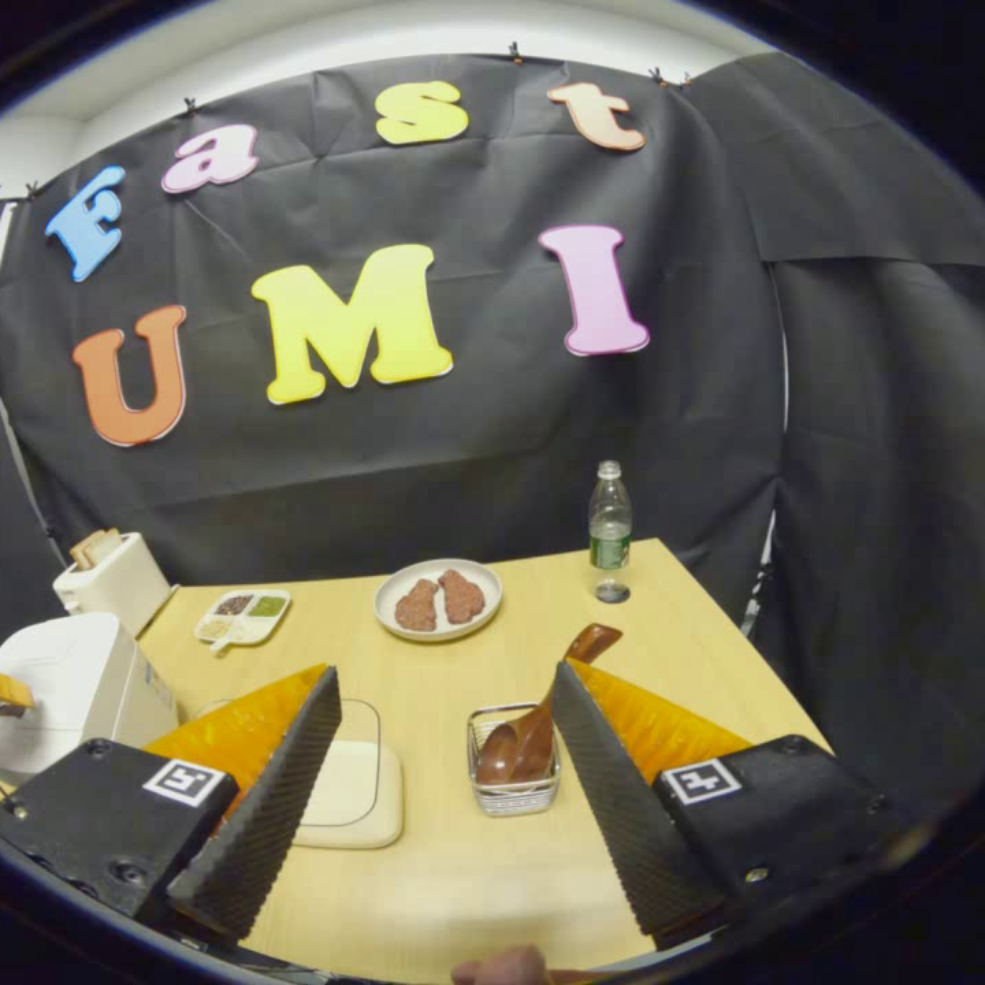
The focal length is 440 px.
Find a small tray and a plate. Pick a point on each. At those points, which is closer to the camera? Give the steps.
Small tray: at (229, 627), depth ≈ 64.3 cm
Plate: at (430, 569), depth ≈ 74.3 cm
Depths: 64.3 < 74.3
Closer: small tray
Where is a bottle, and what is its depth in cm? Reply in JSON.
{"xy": [612, 510], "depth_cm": 56.3}
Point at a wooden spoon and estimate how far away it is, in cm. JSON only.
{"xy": [515, 757], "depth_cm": 29.4}
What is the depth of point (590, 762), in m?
0.098
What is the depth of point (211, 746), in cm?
8.3
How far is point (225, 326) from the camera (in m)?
0.729
